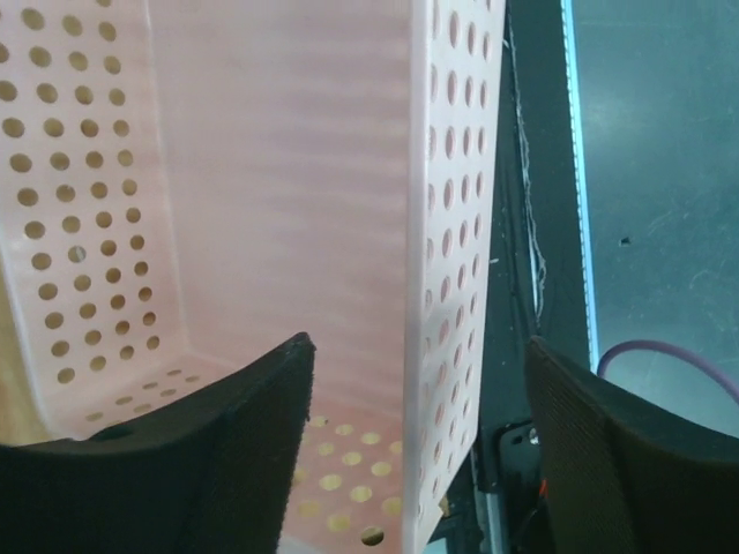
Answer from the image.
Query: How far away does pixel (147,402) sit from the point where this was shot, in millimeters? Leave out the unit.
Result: 246
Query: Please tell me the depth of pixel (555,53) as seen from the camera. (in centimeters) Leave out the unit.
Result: 40
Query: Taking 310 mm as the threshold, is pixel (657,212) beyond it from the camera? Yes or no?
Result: yes
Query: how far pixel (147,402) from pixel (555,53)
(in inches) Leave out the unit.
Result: 15
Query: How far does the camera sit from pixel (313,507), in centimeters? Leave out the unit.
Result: 19
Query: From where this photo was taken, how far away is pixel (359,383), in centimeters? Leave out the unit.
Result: 24
